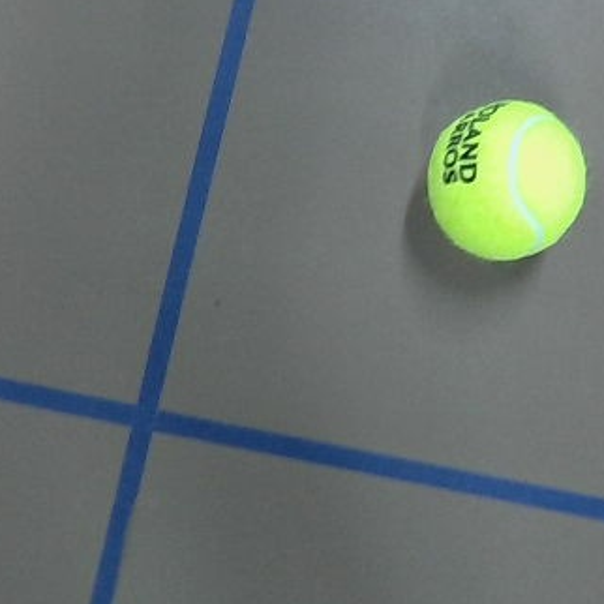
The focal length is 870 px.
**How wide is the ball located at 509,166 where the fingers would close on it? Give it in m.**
around 0.065 metres

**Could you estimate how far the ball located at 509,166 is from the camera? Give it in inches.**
around 13.5 inches

